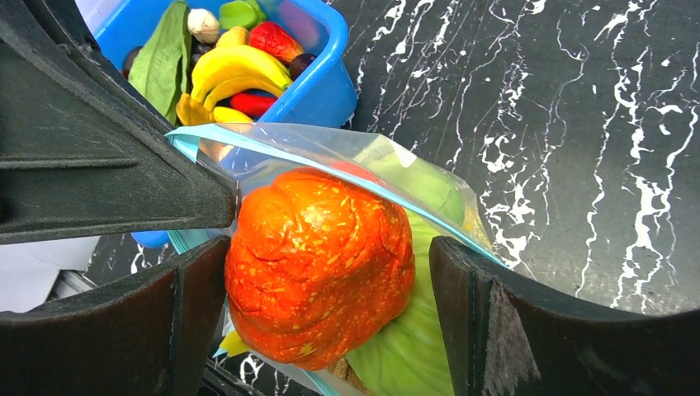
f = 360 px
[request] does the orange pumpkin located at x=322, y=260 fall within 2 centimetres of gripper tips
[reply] no
